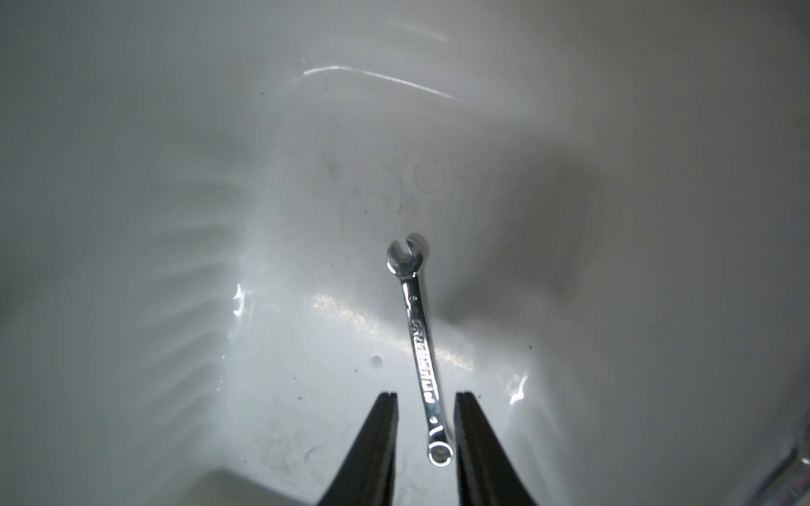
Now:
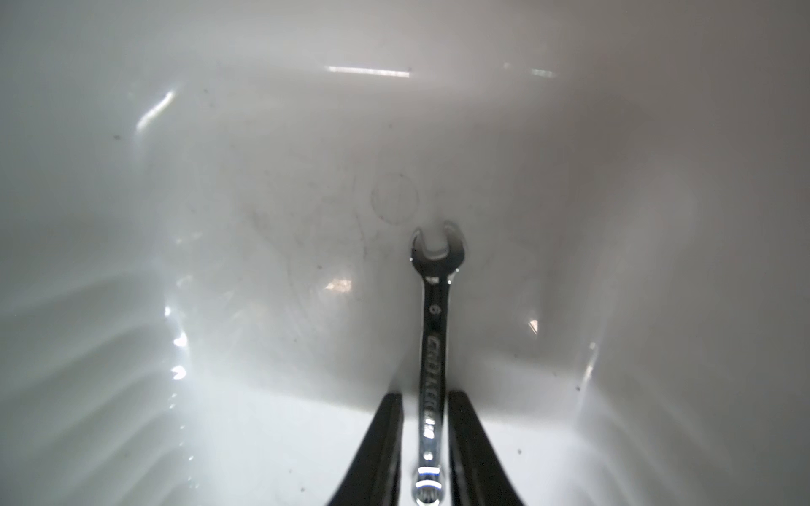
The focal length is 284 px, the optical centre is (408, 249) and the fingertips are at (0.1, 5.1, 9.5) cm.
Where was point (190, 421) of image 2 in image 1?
[238, 311]
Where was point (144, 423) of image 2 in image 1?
[215, 296]
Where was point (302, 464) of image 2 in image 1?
[306, 373]
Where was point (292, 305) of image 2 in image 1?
[338, 235]
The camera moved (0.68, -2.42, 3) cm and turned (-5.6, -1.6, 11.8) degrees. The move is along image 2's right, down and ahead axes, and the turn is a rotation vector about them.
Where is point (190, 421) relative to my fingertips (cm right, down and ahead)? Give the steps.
In image 1: (238, 311)
Lens distortion: small
With the camera's turn undone = (238, 311) rotated by (5.6, 1.6, -11.8) degrees = (265, 313)
Disparity in y = 313 − 421 = -108 px
Pixels from centre = 313 − 249 = 64 px
Depth = (focal length × move down − pixels from centre × move ahead) ÷ disparity = (284 × (-2.42) − 64 × 3) ÷ (-108) = (-687.28 − 192) ÷ (-108) = -879.28 ÷ (-108) = 8.1 cm
Right of the camera ≈ -6.3 cm
Down from the camera ≈ 4.6 cm
From the fingertips = (right, down, depth) − fingertips = (-6.3, 4.6, 8.1) − (0.1, 5.1, 9.5) = (-6.4, -0.5, -1.4) cm
Between the fingers? no
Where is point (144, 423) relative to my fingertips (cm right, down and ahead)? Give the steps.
In image 1: (215, 296)
Lens distortion: small
With the camera's turn undone = (215, 296) rotated by (5.6, 1.6, -11.8) degrees = (240, 304)
Disparity in y = 304 − 423 = -119 px
Pixels from centre = 304 − 249 = 55 px
Depth = (focal length × move down − pixels from centre × move ahead) ÷ disparity = (284 × (-2.42) − 55 × 3) ÷ (-119) = (-687.28 − 165) ÷ (-119) = -852.28 ÷ (-119) = 7.2 cm
Right of the camera ≈ -6.7 cm
Down from the camera ≈ 4.1 cm
From the fingertips = (right, down, depth) − fingertips = (-6.7, 4.1, 7.2) − (0.1, 5.1, 9.5) = (-6.8, -1.0, -2.3) cm
Between the fingers? no
